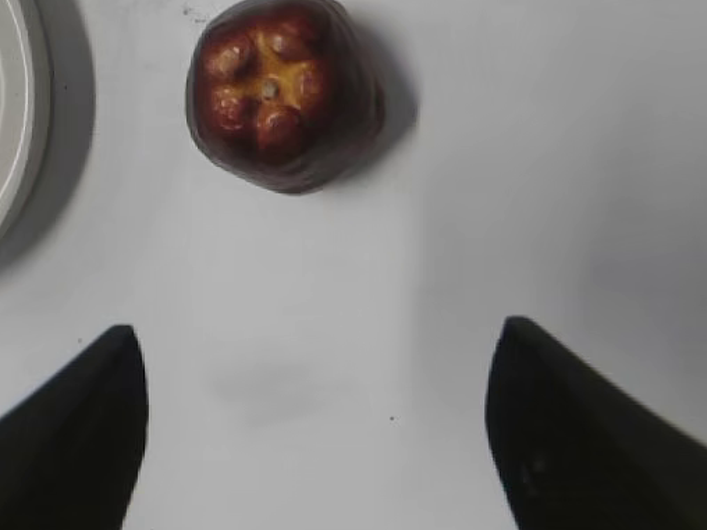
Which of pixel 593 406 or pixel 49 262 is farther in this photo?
pixel 49 262

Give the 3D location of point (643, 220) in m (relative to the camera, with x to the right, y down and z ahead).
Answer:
(0.113, -0.018, 0.273)

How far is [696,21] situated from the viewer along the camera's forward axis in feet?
0.837

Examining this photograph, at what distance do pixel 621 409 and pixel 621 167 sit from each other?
19.6 centimetres

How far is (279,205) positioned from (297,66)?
0.092m

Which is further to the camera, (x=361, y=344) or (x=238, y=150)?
(x=361, y=344)

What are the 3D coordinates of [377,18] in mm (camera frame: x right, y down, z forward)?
(10, -97, 265)

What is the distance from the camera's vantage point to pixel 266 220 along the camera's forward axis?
28.9 centimetres

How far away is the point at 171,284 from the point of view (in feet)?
0.989

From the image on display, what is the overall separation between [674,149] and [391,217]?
0.110 meters

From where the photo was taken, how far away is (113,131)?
0.944 feet

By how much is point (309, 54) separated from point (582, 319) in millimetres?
159

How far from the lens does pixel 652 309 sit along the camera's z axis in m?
0.281

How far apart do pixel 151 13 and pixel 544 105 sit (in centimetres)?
16.3

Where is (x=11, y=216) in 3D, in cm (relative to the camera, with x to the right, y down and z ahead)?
(-14.2, -2.0, 27.9)

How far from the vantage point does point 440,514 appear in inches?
12.29

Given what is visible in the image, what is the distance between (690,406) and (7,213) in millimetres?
288

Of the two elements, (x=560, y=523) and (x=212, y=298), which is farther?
(x=212, y=298)

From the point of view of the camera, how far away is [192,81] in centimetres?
21.4

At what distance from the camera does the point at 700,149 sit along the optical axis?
10.44 inches

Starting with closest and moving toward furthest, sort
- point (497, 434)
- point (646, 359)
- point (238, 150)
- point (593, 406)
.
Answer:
point (593, 406) → point (497, 434) → point (238, 150) → point (646, 359)

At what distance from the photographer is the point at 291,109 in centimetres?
20.5

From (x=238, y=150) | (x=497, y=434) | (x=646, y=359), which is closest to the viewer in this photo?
(x=497, y=434)
